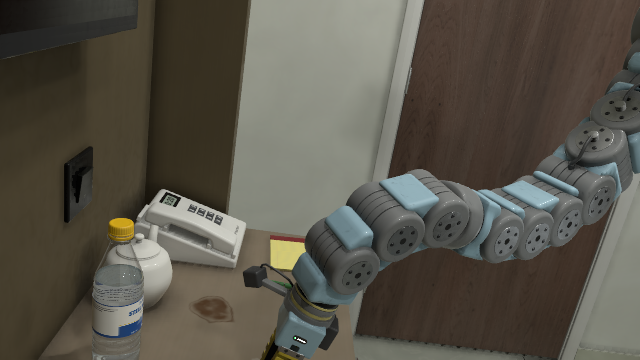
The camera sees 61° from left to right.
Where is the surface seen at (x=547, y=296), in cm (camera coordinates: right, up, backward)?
(91.2, -46.7, -218.7)

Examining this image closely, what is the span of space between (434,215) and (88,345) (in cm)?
53.2

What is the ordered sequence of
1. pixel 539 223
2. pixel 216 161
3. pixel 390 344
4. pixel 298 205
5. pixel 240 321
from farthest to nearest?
pixel 390 344
pixel 298 205
pixel 216 161
pixel 240 321
pixel 539 223

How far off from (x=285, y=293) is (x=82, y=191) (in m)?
0.338

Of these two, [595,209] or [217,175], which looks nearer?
[595,209]

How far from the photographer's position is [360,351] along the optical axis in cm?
213.6

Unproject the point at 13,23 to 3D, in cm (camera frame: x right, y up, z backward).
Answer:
(-24.3, 12.4, -43.3)

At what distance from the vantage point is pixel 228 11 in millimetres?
1093

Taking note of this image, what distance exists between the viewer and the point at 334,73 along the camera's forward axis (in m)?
1.877

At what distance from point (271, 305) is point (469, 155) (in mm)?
1237

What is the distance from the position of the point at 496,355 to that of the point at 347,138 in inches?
44.00

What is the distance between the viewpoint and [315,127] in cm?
193.9

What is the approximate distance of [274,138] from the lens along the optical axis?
1949 mm

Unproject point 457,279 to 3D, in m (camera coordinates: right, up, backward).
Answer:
(0.543, -0.393, -2.154)

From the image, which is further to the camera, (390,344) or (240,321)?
(390,344)

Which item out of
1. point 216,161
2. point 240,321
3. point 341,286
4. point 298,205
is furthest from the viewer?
point 298,205

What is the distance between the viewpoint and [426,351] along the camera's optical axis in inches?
86.75

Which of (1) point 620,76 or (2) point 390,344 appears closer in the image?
(1) point 620,76

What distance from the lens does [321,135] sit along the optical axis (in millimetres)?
1949

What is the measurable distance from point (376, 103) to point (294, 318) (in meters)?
1.336

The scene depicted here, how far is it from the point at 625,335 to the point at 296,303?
2088 mm

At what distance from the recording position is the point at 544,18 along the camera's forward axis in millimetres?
1831

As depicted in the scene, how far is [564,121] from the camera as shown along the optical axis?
1.950 meters
